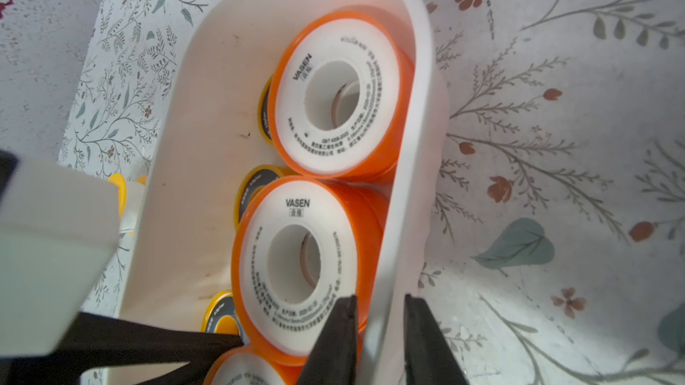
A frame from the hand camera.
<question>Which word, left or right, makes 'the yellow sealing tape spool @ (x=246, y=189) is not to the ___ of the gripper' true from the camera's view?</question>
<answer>right</answer>
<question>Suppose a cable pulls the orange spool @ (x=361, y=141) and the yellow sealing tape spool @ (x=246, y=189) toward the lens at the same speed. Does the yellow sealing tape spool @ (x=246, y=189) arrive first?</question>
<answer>no</answer>
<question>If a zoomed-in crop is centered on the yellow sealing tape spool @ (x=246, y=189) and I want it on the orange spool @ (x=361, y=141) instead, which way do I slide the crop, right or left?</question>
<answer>right</answer>
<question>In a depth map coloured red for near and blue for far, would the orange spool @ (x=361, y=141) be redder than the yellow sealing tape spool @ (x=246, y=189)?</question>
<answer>yes</answer>
